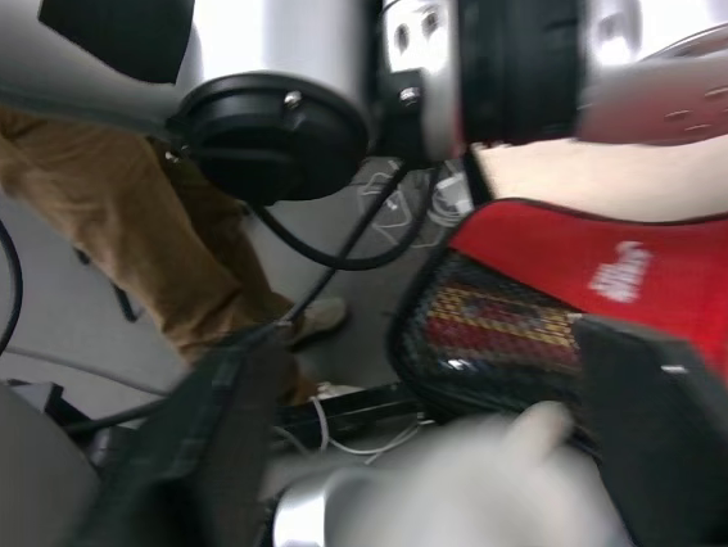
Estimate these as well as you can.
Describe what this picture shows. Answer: Dark gripper fingers frame a blurry pale object at the bottom, with a red and black mesh bag on the right, a white and black robot arm across the top, and a person in brown trousers standing on a grey floor with cables.
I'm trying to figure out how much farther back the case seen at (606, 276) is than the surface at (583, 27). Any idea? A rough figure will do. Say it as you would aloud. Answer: Five centimetres
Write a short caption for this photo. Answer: A robot's wrist camera looks past its gripper and a robot arm toward a red and black bag and a person's legs.
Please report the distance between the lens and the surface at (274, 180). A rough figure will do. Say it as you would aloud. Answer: Nineteen centimetres
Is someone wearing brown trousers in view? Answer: Yes, on the left.
